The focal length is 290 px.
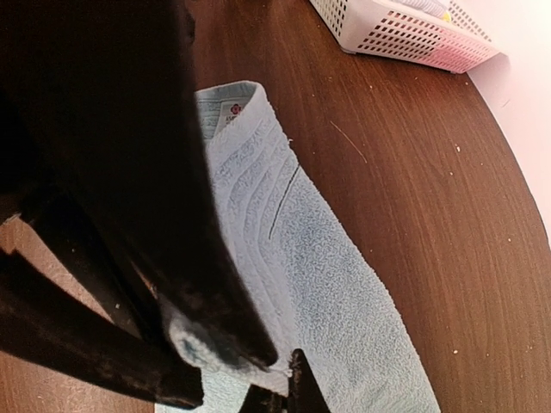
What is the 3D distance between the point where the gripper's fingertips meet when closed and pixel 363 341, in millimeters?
122

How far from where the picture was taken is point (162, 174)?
0.030 metres

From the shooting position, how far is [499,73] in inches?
15.29

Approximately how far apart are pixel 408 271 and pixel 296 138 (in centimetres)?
15.6

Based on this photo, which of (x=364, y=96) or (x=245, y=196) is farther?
(x=364, y=96)

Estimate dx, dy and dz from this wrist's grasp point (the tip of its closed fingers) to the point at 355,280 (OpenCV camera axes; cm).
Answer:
(5.6, 0.2, 11.8)

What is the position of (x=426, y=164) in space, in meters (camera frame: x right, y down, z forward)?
(0.164, -0.045, 0.297)

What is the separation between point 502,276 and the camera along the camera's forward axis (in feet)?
0.862

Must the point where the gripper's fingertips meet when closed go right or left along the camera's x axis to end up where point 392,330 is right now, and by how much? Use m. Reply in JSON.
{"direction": "right", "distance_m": 0.085}

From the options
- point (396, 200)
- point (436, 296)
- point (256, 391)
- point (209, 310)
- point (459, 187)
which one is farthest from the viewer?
point (459, 187)

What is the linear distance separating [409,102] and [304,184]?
0.214 metres

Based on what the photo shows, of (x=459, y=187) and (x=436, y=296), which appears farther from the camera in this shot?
(x=459, y=187)

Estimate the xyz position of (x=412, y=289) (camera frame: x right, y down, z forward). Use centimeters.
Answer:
(11.5, 7.3, 22.7)

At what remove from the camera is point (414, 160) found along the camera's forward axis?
11.53 inches

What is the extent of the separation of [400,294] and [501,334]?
154mm

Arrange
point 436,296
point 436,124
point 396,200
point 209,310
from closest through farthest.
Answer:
point 209,310
point 436,296
point 396,200
point 436,124

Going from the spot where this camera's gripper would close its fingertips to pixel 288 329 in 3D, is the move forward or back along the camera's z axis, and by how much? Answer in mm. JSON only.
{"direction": "forward", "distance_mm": 89}

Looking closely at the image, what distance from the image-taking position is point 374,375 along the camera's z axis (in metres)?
0.180

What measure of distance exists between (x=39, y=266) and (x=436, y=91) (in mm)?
512

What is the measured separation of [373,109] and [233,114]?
0.164 m

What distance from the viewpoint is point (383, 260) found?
232 mm

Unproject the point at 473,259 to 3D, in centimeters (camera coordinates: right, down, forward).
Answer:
(20.7, 5.8, 26.0)

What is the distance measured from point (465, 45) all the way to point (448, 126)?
0.136 meters

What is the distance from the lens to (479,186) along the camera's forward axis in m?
0.312

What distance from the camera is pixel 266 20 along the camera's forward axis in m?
0.341

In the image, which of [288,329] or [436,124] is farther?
[436,124]

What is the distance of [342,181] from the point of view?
0.254 m
